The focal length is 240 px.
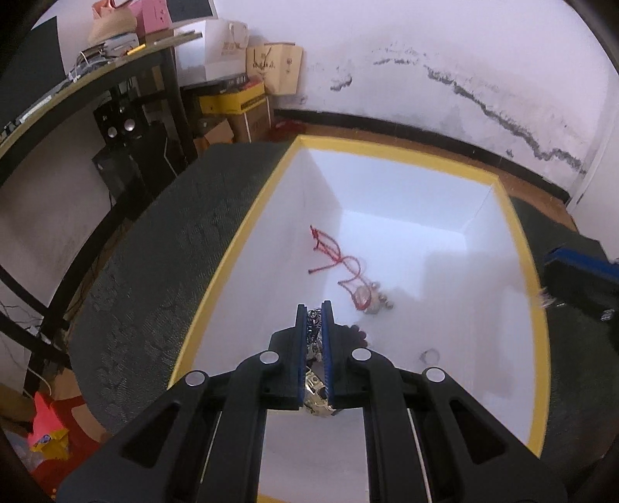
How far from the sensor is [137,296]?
0.25 m

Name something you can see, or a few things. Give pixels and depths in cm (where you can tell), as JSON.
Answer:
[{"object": "silver chain", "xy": [314, 329]}, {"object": "gold watch", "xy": [317, 391], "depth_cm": 14.9}, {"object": "red cord necklace", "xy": [336, 263]}]

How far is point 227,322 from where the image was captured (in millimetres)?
161

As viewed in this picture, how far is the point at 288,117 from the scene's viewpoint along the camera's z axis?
4.911 ft

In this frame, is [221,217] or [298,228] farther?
[221,217]

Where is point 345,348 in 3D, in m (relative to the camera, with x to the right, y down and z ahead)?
(0.014, 0.038, 0.086)

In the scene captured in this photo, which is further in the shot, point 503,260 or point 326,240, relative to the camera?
point 326,240

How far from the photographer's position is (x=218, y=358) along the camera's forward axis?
0.15 meters

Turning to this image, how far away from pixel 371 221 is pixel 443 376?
0.26 meters

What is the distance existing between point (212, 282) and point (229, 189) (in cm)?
26.7

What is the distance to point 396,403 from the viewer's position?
5.5cm

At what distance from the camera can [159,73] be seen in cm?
74.5

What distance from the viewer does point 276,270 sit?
0.25 m

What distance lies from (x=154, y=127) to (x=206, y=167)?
60.8 centimetres

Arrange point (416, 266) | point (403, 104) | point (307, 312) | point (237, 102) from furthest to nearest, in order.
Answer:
point (403, 104)
point (237, 102)
point (416, 266)
point (307, 312)

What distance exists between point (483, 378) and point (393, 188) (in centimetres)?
23.8

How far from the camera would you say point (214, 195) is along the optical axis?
358 mm

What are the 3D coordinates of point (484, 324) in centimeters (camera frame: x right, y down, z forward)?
(18.8, 8.0, 19.5)
